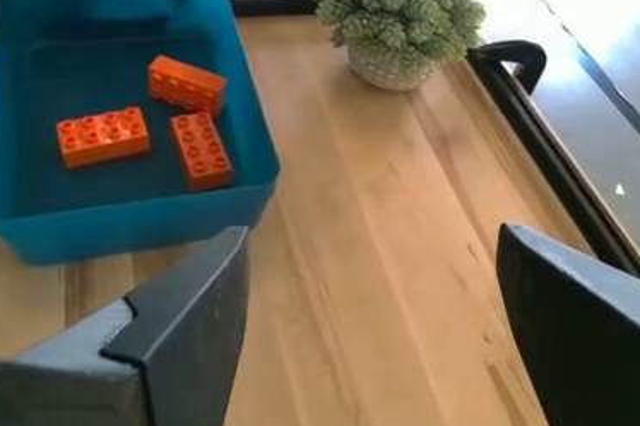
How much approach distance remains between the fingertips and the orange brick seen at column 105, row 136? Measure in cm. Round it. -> The orange brick seen at column 105, row 136 is 31 centimetres ahead.
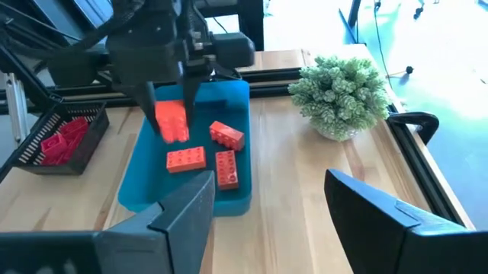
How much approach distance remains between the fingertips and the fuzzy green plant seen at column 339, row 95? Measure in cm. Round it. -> The fuzzy green plant seen at column 339, row 95 is 27 centimetres ahead.
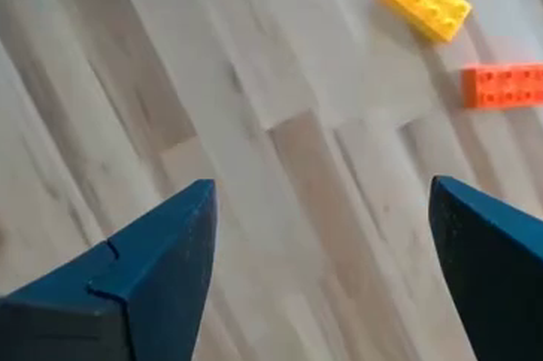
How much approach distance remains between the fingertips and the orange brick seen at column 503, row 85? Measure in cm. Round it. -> The orange brick seen at column 503, row 85 is 25 centimetres ahead.
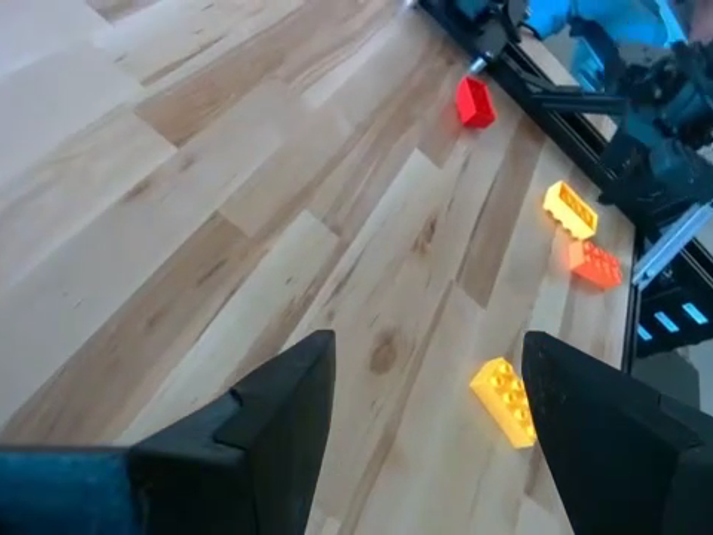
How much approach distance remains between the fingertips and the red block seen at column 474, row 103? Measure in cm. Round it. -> The red block seen at column 474, row 103 is 43 centimetres ahead.
